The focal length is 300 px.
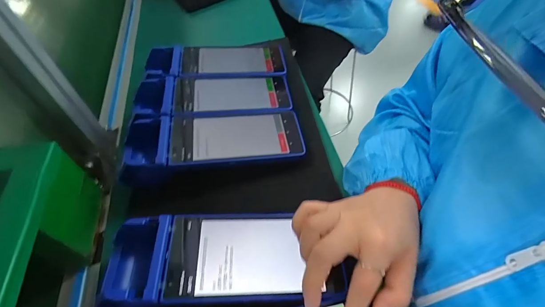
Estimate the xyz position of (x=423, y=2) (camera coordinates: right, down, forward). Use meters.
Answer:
(0.954, -0.952, 1.903)

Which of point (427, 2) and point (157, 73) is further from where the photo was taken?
point (427, 2)

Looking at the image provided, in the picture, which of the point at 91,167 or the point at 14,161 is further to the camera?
the point at 91,167

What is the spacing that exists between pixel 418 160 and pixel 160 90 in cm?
34.7

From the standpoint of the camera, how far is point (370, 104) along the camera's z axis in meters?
2.194

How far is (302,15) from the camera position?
2.983 ft

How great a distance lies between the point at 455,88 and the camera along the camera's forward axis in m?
0.262

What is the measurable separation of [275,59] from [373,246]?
0.343 metres

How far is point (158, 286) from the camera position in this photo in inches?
10.09

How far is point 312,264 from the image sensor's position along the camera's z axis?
0.749ft

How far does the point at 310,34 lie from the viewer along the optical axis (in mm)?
905

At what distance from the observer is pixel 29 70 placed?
284 mm

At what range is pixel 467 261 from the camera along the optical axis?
0.233m

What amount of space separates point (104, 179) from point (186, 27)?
18.69 inches

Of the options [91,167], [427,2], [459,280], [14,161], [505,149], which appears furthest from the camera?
[427,2]

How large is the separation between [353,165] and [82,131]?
0.314m

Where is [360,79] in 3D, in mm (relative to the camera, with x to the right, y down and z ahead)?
(608, -510, 2085)

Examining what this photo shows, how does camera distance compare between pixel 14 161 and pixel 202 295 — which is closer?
pixel 202 295

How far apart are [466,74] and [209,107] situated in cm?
34.1

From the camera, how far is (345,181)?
33.8cm

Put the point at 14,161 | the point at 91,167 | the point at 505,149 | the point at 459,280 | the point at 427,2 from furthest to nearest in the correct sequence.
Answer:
the point at 427,2 > the point at 91,167 > the point at 14,161 > the point at 459,280 > the point at 505,149

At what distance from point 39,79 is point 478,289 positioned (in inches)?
16.78

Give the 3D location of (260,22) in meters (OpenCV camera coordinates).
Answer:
(-0.029, -0.313, 0.719)
